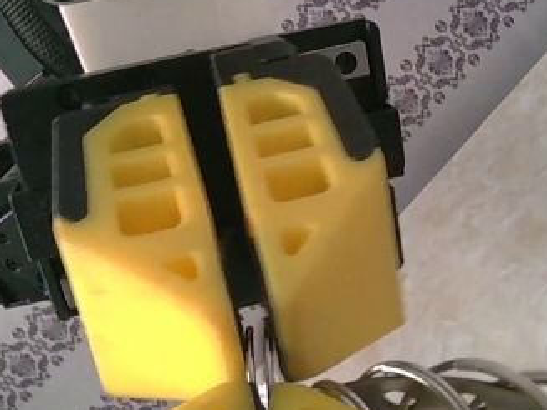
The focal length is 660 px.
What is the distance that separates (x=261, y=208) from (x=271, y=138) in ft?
0.071

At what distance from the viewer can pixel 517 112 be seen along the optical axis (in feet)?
2.243

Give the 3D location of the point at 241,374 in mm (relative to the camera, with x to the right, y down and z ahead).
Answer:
(-5, 24, 96)

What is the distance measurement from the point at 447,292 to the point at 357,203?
1.608 feet

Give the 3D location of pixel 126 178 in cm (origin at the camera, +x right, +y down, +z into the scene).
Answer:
(-2.7, -0.5, 11.9)

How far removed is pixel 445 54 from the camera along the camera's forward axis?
0.763 m

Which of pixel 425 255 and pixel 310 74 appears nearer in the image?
pixel 310 74

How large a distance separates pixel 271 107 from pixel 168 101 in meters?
0.021

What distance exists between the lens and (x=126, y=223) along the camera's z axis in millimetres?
110

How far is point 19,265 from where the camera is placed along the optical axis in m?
0.263

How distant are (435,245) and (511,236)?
0.098 m

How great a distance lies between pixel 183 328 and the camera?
9.7 cm

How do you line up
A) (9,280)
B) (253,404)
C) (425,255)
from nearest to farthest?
1. (253,404)
2. (9,280)
3. (425,255)

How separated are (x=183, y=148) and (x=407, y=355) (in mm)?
473

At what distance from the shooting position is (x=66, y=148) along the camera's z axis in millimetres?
124

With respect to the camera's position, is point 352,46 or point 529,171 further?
point 529,171

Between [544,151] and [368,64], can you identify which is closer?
[368,64]

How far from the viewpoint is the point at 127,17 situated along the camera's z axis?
0.160 m

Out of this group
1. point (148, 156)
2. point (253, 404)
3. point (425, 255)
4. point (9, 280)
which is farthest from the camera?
point (425, 255)

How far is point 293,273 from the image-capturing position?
96mm

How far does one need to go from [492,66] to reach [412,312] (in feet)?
1.128

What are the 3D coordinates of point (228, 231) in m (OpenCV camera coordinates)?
(-0.012, 0.007, 0.169)

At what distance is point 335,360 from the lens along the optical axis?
10.5cm
